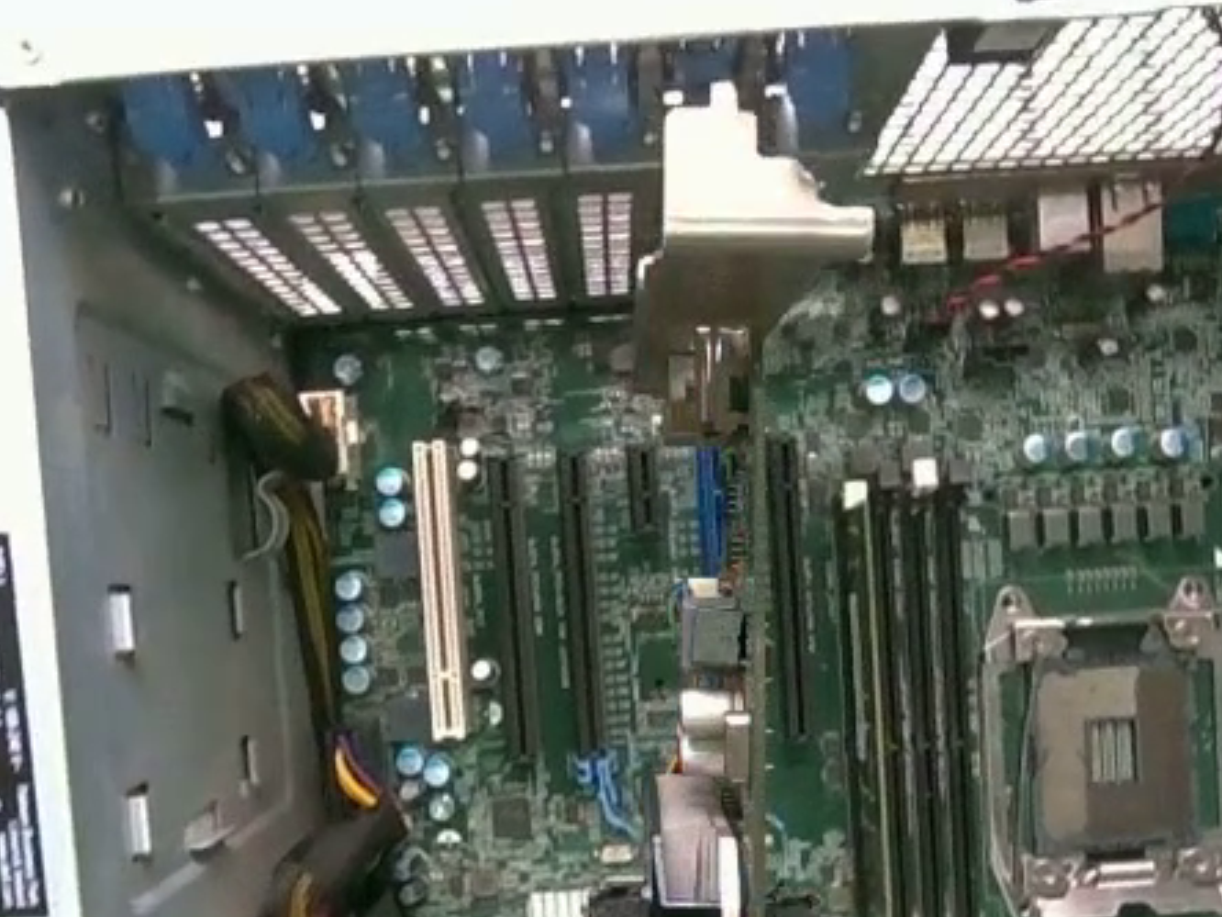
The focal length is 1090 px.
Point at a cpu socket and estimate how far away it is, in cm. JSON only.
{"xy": [1105, 709], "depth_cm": 32.7}
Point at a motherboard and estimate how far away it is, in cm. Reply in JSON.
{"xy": [1058, 519], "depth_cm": 32.0}
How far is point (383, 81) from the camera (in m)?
0.19
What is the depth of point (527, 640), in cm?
31.9
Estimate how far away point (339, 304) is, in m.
0.30
